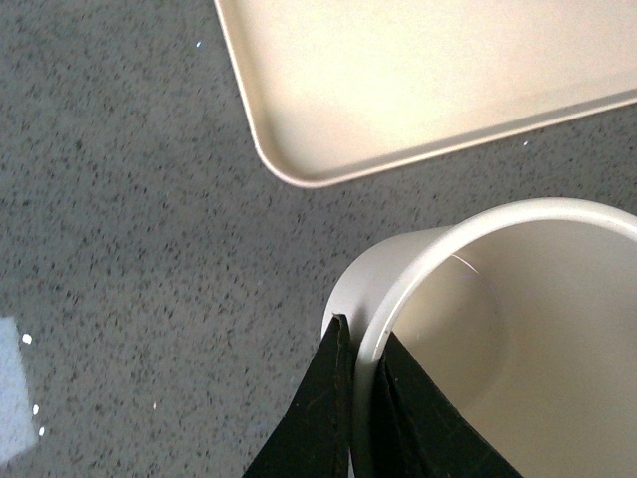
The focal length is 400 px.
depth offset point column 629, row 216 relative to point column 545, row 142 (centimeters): -17.4
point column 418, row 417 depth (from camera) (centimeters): 6.6
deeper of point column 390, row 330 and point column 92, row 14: point column 92, row 14
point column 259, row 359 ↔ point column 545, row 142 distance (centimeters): 22.5
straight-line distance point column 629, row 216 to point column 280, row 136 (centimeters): 19.2
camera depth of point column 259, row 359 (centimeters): 22.4
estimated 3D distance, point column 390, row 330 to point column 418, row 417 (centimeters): 1.9
